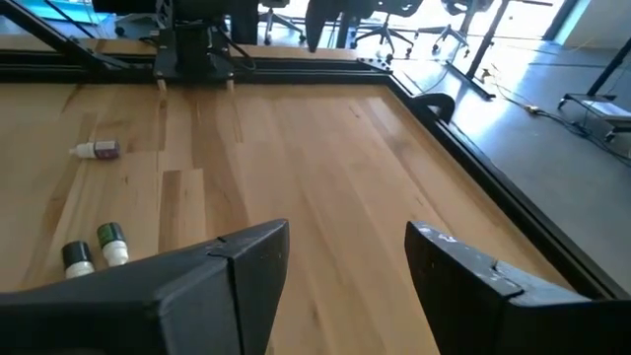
**Question:** To move the white cap @ (114,249) off the picture by the shortest route, should it be slid right or left?
1: left
2: right
**Answer:** 1

**Question:** Would you agree or disagree that, from the camera's view, the white cap @ (114,249) is not on the gripper's left?
1: disagree
2: agree
**Answer:** 1

